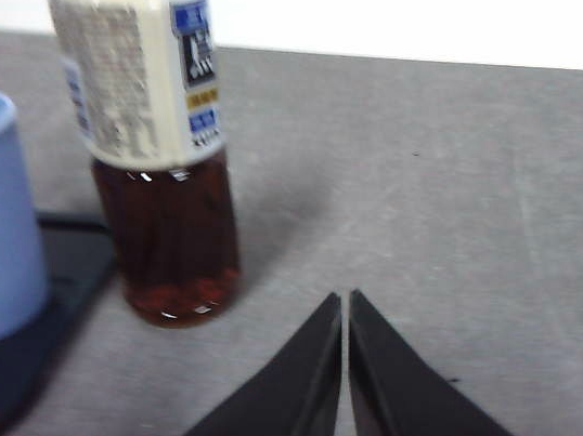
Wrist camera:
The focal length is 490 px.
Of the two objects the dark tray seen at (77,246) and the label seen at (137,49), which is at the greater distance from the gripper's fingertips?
the dark tray
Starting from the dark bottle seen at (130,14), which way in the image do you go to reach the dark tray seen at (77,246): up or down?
down
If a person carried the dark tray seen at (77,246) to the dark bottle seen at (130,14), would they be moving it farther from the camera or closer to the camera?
closer
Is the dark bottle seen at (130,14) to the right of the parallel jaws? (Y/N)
N
